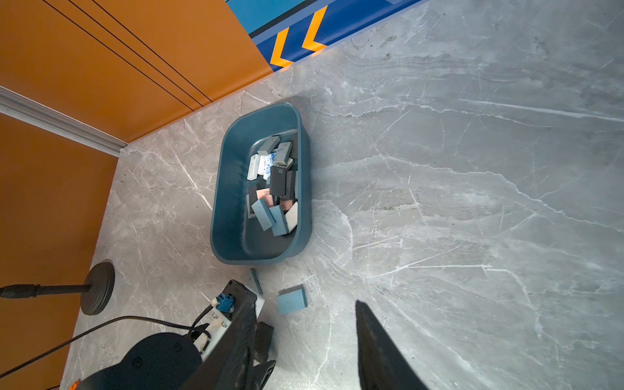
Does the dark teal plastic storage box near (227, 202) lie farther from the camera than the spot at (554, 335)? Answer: yes
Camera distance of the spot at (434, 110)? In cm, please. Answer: 32.3cm
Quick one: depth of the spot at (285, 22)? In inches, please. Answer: 17.2in
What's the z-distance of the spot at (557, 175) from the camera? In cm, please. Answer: 24.4cm
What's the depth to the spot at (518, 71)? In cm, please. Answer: 29.0cm
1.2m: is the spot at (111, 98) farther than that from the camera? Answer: no
